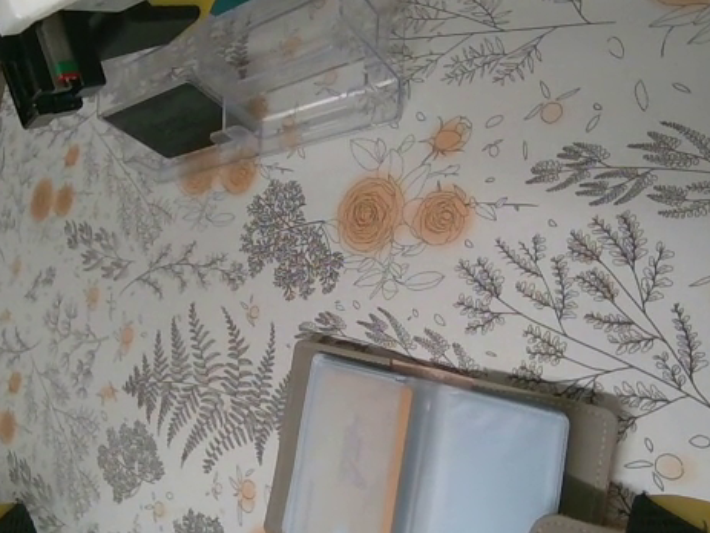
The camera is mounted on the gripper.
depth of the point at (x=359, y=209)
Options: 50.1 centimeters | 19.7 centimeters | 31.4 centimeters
31.4 centimeters
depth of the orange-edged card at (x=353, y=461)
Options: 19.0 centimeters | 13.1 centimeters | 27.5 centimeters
27.5 centimeters
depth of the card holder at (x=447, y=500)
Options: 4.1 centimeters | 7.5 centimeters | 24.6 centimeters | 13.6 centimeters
24.6 centimeters
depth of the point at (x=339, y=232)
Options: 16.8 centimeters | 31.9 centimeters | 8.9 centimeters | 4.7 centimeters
31.9 centimeters
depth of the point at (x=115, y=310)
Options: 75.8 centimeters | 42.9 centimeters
42.9 centimeters
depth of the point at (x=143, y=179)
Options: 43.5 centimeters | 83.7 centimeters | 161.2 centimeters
43.5 centimeters
